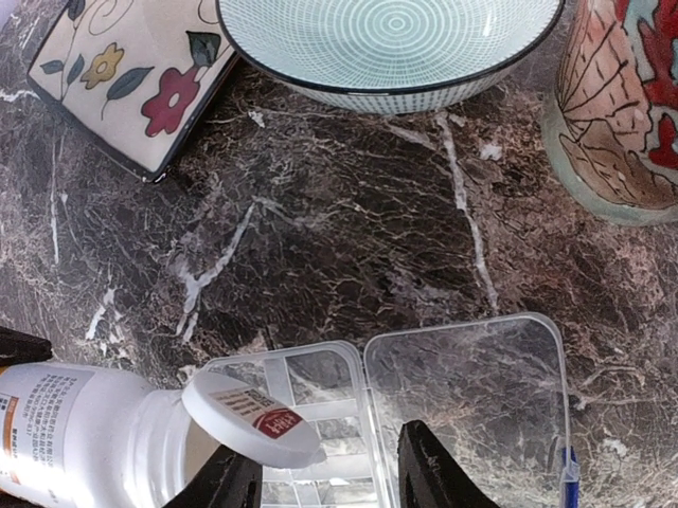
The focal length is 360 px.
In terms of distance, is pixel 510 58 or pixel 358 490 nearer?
pixel 510 58

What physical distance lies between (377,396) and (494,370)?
0.150 ft

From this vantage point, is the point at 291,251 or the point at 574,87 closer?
the point at 574,87

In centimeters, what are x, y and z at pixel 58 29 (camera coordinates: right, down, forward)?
(-21.0, -17.5, 18.9)

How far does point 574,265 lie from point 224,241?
14.4 centimetres

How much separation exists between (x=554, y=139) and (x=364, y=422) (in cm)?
12.8

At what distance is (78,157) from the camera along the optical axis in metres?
0.185

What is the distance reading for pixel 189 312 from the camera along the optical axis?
0.510ft

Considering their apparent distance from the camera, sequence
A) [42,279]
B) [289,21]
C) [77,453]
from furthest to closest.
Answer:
1. [42,279]
2. [289,21]
3. [77,453]

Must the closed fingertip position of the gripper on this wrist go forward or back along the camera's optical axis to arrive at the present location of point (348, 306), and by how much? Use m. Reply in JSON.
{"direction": "forward", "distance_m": 0.044}

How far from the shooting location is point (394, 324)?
0.436ft

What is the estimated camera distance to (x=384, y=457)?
13.0 cm

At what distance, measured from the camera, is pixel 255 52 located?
92mm

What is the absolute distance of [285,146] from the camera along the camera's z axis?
149mm

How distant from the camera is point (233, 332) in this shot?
149mm

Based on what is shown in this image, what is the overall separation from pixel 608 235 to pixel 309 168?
125 millimetres

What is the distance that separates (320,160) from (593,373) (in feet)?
0.463

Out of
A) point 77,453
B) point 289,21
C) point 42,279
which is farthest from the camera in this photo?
point 42,279

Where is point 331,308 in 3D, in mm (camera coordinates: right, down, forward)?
(1, 21, 140)

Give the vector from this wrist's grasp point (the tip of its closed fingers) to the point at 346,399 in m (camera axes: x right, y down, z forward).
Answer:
(0.007, 0.005, 0.042)

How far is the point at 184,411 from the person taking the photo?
80 mm

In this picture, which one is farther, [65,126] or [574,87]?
[65,126]

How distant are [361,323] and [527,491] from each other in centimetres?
10.3

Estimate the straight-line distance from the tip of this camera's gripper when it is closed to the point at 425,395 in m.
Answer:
0.050

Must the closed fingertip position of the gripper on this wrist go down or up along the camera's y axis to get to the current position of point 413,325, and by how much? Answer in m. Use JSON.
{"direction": "up", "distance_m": 0.026}

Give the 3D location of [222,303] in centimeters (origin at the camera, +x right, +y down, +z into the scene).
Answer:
(-4.6, 2.1, 15.1)

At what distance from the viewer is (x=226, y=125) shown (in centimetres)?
15.7
